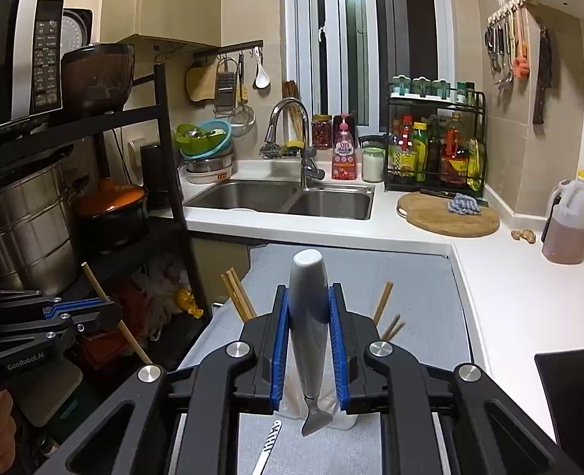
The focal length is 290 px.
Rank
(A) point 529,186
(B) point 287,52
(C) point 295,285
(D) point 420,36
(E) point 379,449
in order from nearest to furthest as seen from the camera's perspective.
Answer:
1. (C) point 295,285
2. (E) point 379,449
3. (A) point 529,186
4. (D) point 420,36
5. (B) point 287,52

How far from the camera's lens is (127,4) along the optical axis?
2.099 ft

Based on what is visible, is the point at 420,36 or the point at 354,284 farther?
the point at 420,36

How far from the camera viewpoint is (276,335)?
92 millimetres

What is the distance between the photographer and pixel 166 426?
0.062 metres

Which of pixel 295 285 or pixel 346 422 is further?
pixel 346 422

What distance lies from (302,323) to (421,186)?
107.3cm

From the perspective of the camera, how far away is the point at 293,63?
3.991 ft

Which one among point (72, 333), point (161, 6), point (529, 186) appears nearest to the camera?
point (72, 333)

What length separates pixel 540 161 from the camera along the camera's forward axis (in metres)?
0.585

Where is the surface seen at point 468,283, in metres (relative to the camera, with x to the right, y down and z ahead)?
(0.370, 0.102, 0.527)

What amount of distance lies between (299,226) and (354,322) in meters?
0.740

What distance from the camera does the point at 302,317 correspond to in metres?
0.112

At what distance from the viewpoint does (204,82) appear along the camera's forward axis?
1.256 meters

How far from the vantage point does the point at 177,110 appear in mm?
1276

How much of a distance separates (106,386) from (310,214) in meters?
0.997

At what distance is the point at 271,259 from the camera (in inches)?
30.67

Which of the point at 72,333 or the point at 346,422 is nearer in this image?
the point at 72,333

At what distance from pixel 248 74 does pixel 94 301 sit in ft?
4.281

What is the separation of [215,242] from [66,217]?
48.8 centimetres

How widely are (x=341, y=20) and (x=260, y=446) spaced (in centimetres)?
150.9

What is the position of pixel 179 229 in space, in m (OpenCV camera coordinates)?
(-0.365, -0.024, 0.893)

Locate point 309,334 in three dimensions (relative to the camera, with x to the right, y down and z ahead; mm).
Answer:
(7, 40, 116)
